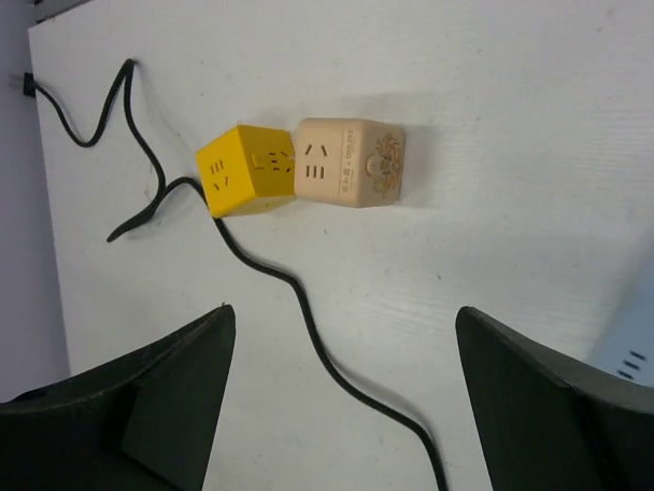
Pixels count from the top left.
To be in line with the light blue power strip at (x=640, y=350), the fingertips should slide 15 centimetres to the right.
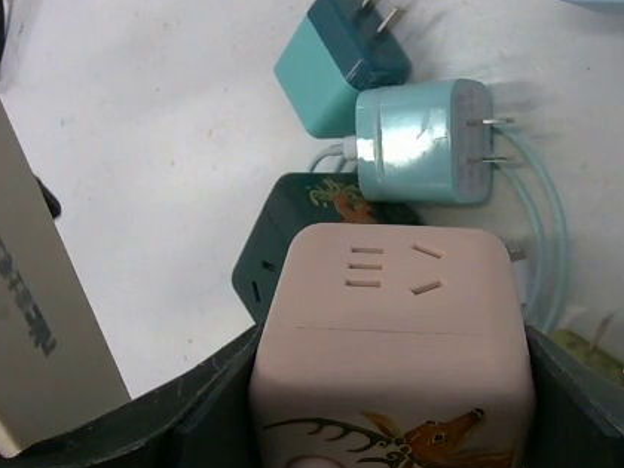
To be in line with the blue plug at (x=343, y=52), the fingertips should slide 2 centimetres to the left.
